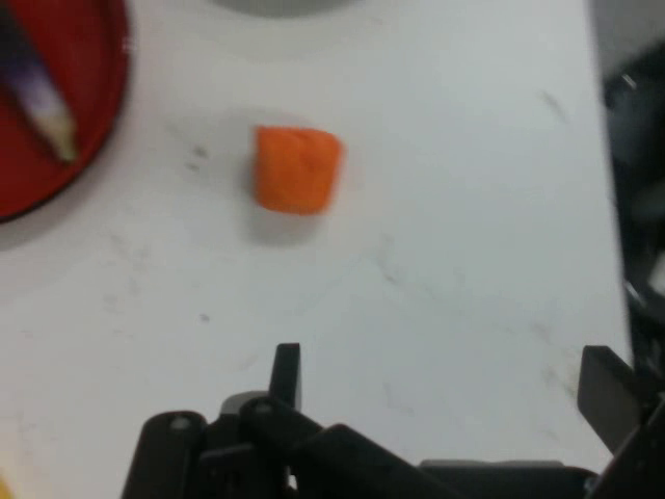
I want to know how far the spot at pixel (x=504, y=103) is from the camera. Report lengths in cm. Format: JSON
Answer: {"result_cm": 42.5}
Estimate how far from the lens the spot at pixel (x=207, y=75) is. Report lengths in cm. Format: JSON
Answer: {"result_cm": 43.1}
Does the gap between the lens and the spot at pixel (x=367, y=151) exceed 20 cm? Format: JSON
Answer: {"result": true}
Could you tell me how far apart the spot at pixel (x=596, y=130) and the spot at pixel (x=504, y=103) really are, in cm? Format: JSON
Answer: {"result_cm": 6.3}
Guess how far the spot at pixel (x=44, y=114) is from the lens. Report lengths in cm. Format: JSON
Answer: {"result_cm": 39.6}
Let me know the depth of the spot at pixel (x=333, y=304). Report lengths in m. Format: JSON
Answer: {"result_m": 0.418}
